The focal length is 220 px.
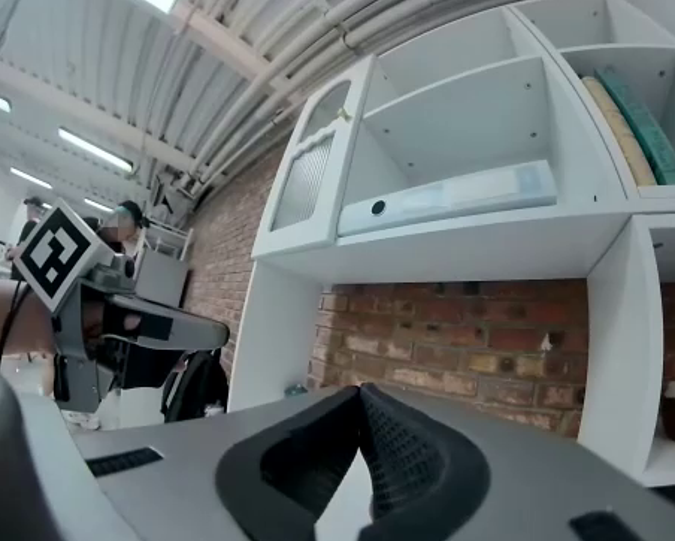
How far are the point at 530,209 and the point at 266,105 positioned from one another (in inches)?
72.98

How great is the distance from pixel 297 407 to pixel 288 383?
2.118 feet

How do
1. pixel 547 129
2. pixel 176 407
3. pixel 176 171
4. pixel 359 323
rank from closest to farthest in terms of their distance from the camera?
pixel 547 129, pixel 359 323, pixel 176 407, pixel 176 171

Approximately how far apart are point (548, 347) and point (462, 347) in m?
0.197

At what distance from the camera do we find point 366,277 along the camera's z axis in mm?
580

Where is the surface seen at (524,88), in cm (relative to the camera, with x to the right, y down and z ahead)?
(34.8, -35.2, 27.7)

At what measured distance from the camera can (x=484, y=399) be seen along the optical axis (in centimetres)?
40.6

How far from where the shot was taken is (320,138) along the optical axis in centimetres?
54.4

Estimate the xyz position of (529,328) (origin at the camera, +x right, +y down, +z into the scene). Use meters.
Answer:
(0.417, 0.127, 0.388)

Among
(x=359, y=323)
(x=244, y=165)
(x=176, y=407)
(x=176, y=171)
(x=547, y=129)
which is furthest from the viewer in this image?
(x=176, y=171)

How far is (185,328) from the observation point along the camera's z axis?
0.160 m

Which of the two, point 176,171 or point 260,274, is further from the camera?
point 176,171

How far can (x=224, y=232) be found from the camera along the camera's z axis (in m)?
1.938

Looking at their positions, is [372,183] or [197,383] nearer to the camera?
[372,183]

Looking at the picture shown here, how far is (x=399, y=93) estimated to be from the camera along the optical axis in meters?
0.637

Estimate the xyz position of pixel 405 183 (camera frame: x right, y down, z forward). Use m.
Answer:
(0.193, -0.254, 0.609)

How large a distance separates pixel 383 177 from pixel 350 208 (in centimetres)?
20.0

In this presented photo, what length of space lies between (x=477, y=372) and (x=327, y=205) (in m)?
0.492

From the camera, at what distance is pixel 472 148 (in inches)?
18.21

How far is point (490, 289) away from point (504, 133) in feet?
1.214

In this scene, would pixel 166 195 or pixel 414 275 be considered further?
pixel 166 195

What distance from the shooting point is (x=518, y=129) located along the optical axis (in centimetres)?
36.3

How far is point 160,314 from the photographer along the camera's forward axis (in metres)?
0.151
